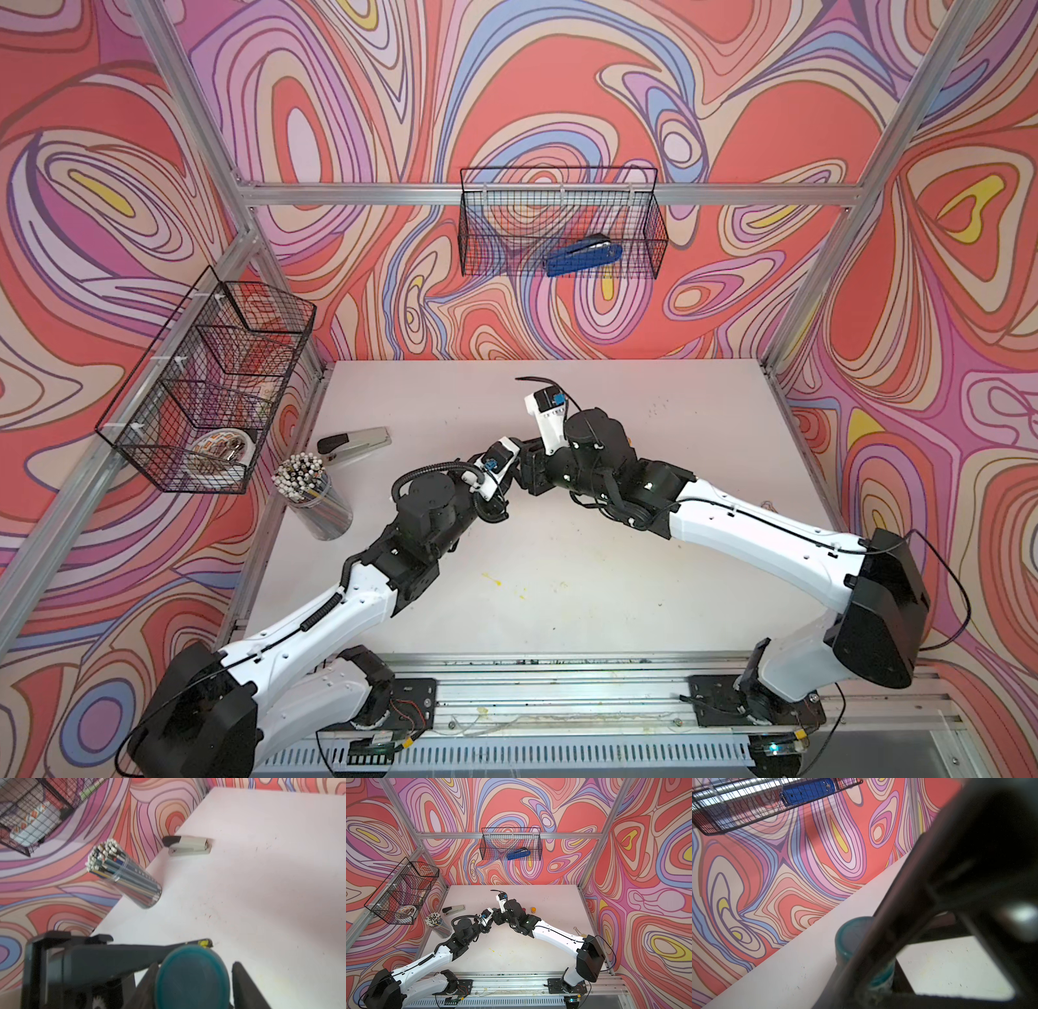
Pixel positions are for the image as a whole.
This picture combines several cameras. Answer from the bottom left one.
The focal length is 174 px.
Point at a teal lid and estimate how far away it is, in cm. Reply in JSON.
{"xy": [191, 986], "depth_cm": 7.5}
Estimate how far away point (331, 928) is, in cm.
29.0
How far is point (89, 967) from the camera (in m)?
0.095
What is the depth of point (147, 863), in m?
0.685
